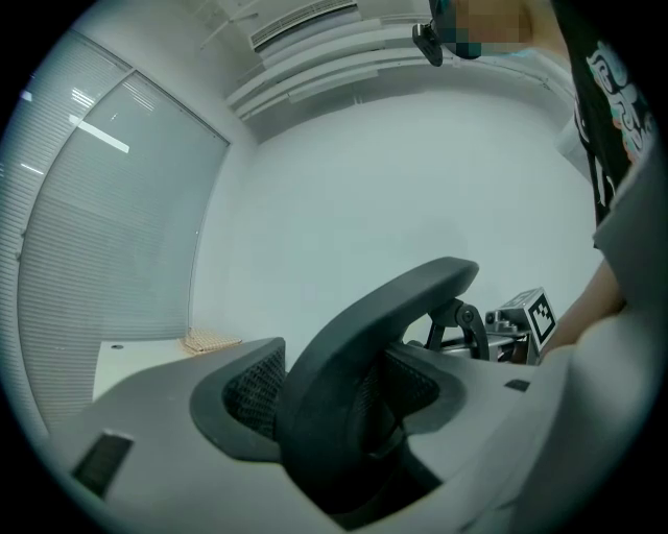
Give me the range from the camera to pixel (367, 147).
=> It's roughly 85.7 cm from the lens.
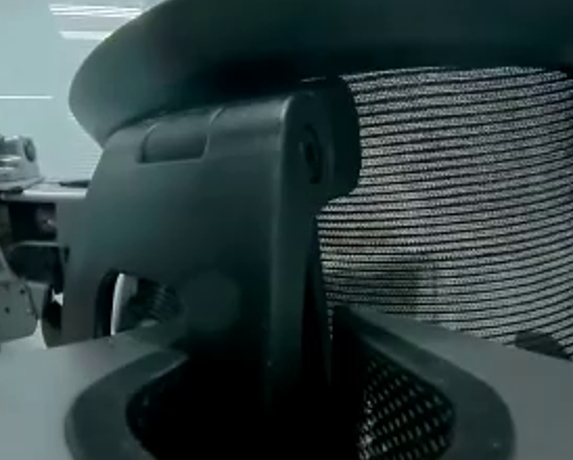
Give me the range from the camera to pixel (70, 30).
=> It's roughly 129.8 cm from the lens.
